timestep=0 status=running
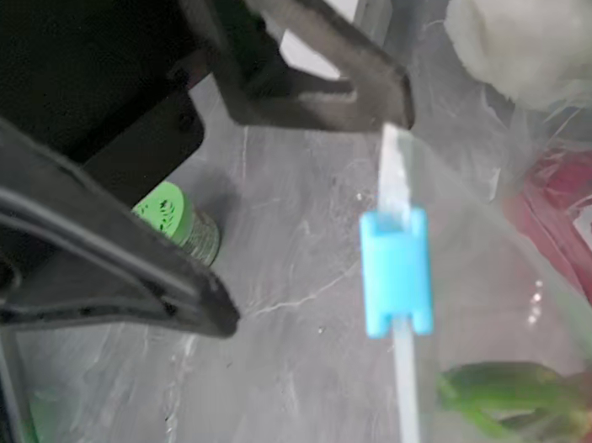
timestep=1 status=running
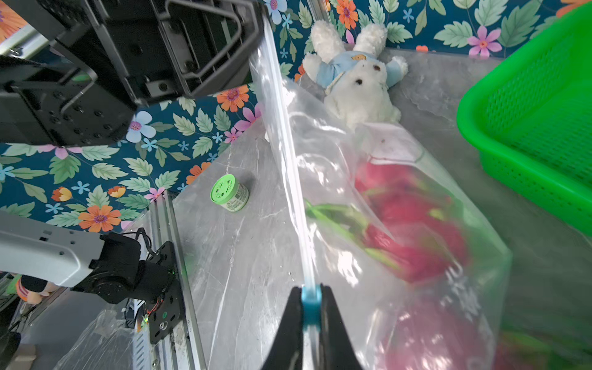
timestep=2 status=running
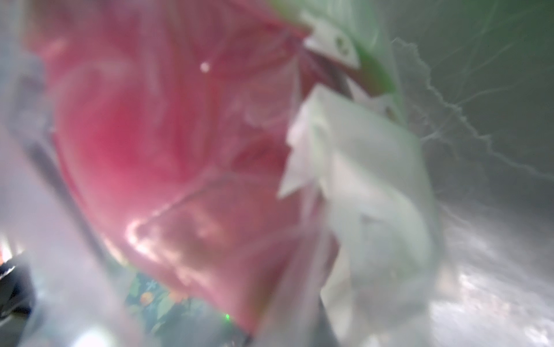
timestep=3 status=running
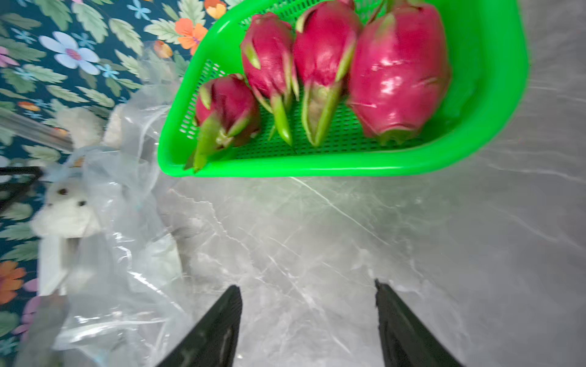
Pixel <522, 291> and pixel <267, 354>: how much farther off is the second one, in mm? 70 millimeters
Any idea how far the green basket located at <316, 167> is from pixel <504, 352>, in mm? 179 millimeters
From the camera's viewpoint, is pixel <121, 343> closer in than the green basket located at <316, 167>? nope
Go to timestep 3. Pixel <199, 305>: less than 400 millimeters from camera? yep
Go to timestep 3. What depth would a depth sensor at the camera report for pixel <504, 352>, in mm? 143 millimeters
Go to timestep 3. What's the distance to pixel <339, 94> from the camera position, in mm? 216 millimeters
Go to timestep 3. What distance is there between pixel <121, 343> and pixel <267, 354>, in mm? 287 millimeters
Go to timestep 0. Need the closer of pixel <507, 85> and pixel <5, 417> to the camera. pixel <507, 85>
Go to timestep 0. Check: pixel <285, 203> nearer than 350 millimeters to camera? nope
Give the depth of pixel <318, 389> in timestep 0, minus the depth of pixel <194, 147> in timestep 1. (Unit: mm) -259 millimeters
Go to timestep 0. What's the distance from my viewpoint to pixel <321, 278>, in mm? 442 millimeters
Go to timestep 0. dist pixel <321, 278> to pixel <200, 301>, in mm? 348 millimeters
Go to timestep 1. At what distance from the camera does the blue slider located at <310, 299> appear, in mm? 83 millimeters
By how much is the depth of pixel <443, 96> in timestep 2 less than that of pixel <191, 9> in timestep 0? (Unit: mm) 44 millimeters
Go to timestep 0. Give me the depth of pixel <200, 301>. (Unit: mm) 97 millimeters
